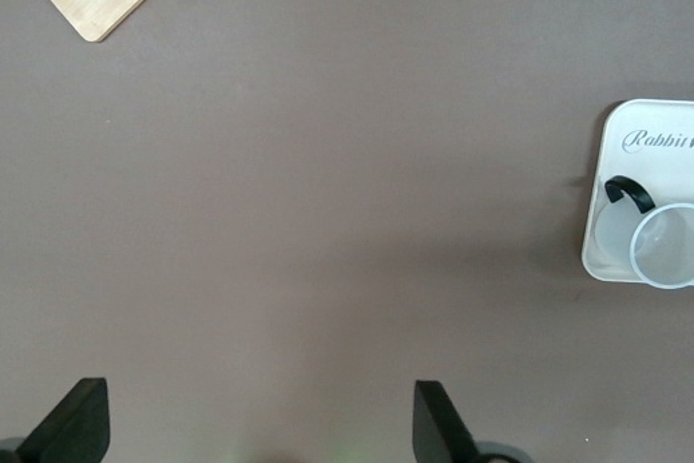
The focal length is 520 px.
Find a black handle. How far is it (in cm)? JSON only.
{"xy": [619, 186], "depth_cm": 57.1}
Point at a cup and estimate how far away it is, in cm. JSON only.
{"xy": [667, 244], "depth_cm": 60.6}
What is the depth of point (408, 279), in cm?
65.8
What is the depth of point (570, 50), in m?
0.591
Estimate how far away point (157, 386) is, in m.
0.705
